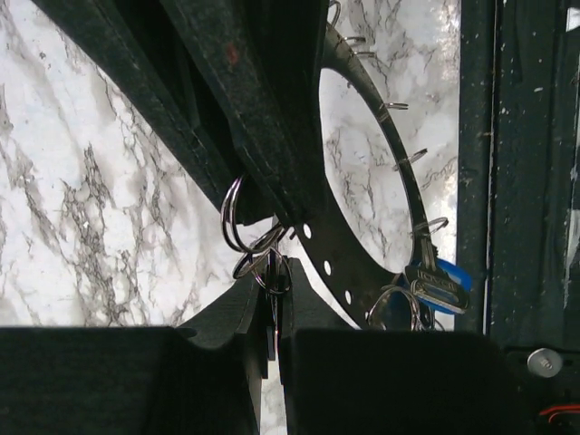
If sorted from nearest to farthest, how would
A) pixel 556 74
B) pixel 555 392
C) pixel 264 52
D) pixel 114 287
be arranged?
1. pixel 264 52
2. pixel 556 74
3. pixel 555 392
4. pixel 114 287

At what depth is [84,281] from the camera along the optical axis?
421 mm

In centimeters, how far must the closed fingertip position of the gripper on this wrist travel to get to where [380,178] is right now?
21.5

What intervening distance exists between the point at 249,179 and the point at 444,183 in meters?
0.292

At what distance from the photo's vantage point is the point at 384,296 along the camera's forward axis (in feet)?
0.363

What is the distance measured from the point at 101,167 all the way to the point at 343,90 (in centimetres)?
27.1

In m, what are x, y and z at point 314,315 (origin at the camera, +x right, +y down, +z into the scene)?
(0.005, 0.023, 0.086)

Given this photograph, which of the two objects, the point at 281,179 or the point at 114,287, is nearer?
the point at 281,179

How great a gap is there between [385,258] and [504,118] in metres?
0.163

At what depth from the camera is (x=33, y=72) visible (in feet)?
1.248

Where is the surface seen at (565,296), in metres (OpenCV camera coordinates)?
(0.250, 0.069, 0.322)

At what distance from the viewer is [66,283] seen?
16.82 inches

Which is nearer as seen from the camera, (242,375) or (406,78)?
(242,375)

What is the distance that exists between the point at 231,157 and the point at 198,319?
0.129ft

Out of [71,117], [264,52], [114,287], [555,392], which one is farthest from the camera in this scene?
[114,287]

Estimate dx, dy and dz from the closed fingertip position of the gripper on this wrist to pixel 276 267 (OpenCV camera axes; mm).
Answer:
(1, -3, -27)

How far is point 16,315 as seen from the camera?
45.2cm

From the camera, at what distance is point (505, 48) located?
29.8 centimetres

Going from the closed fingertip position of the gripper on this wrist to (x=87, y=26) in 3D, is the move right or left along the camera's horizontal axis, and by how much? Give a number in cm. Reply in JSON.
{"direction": "left", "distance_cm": 2.4}

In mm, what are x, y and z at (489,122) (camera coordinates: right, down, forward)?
(175, -88, 313)

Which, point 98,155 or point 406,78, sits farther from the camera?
point 98,155

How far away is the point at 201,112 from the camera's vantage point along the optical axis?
0.064m

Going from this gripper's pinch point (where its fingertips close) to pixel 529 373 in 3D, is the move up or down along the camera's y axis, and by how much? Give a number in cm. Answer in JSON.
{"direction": "down", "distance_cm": 12.9}

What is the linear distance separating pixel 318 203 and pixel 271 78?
2.9cm

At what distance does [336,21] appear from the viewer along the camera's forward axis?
1.008ft

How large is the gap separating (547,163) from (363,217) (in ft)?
0.542

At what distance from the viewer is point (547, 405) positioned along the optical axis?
0.343 m
